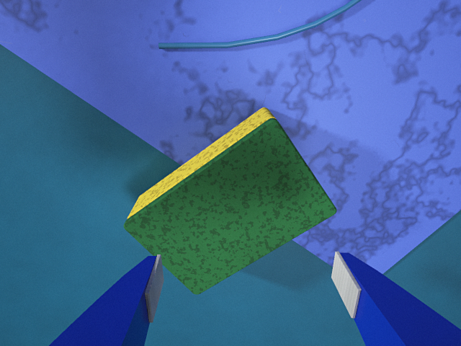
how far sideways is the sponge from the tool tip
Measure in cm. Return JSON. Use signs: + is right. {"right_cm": -0.7}
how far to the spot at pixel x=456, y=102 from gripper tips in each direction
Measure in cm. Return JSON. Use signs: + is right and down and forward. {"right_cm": 14.4, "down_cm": -5.6, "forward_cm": 9.0}
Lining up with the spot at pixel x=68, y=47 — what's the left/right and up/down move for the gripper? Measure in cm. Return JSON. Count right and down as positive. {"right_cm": -10.2, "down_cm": -8.9}
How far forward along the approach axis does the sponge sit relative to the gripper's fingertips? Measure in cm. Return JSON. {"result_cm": 5.2}
